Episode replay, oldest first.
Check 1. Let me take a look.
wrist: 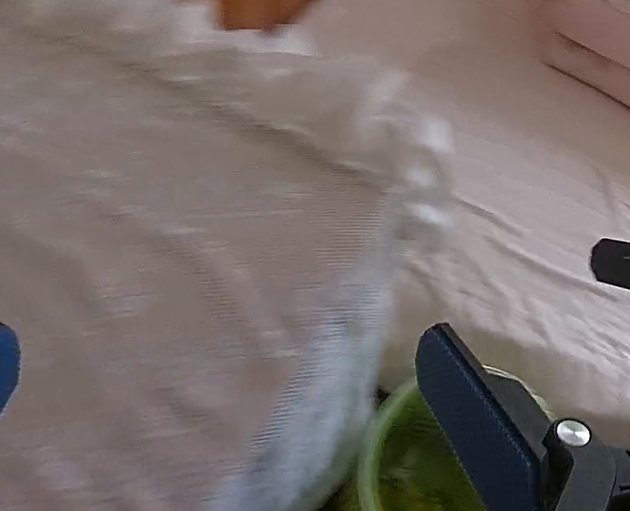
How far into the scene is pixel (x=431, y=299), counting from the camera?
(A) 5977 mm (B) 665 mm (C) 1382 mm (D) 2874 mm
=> (B)
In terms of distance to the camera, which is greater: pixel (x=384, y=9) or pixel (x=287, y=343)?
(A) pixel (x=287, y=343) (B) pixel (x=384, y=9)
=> (B)
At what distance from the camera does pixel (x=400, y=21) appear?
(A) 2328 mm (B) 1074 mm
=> (B)
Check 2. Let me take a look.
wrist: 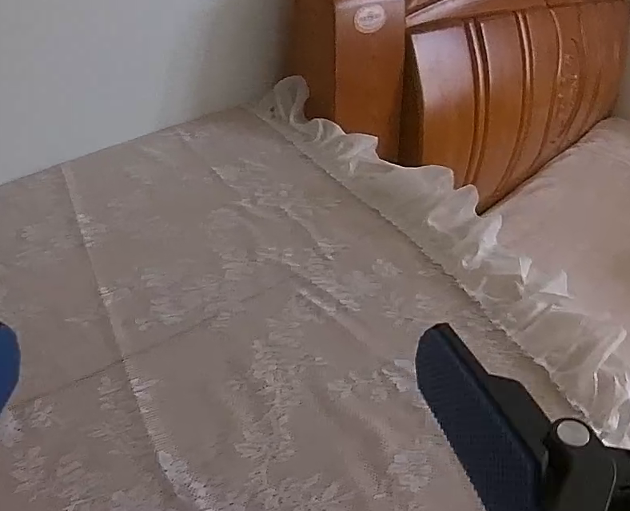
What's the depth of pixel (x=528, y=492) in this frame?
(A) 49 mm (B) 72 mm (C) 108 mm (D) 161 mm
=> (B)
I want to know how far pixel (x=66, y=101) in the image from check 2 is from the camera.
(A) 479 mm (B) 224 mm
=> (A)
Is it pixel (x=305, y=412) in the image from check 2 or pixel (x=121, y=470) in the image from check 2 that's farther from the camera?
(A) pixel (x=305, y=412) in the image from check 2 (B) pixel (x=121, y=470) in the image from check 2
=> (A)
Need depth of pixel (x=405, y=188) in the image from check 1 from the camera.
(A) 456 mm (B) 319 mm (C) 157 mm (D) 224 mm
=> (B)
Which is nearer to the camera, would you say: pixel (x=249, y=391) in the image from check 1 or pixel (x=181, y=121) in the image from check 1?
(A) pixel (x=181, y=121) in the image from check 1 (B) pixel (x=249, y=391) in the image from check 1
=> (B)
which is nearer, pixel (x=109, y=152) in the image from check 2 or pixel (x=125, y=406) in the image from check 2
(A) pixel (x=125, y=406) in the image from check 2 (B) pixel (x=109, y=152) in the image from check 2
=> (A)
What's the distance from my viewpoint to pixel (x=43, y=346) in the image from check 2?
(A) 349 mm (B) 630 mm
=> (A)
